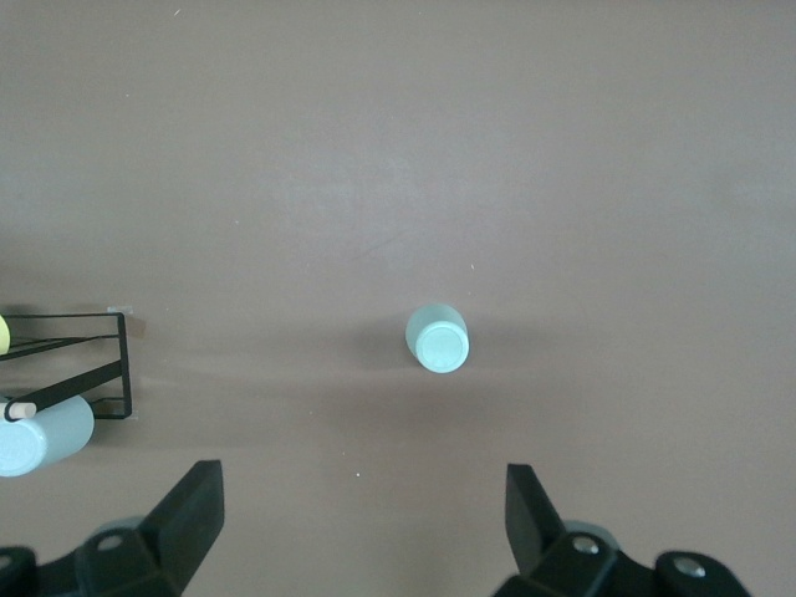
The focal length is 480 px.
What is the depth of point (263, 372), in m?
0.592
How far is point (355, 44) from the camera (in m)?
0.551
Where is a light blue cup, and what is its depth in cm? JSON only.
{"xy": [42, 440], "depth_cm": 44.1}
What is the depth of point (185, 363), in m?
0.591
